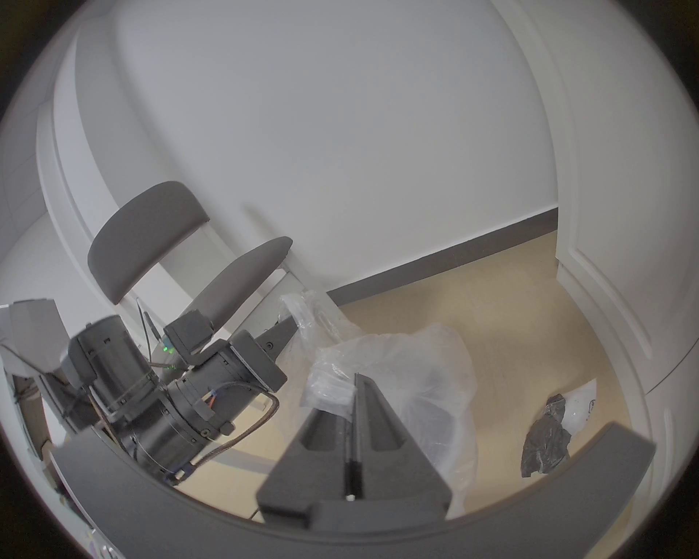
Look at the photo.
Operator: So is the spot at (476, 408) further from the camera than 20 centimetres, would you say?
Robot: yes
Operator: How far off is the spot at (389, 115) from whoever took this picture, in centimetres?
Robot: ~38.3 centimetres
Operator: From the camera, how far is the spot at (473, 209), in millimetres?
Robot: ~497 millimetres
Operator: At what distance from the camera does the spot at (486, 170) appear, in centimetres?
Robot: ~41.6 centimetres
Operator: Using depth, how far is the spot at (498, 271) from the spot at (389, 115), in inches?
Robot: ~22.3 inches
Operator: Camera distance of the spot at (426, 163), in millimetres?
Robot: ~447 millimetres
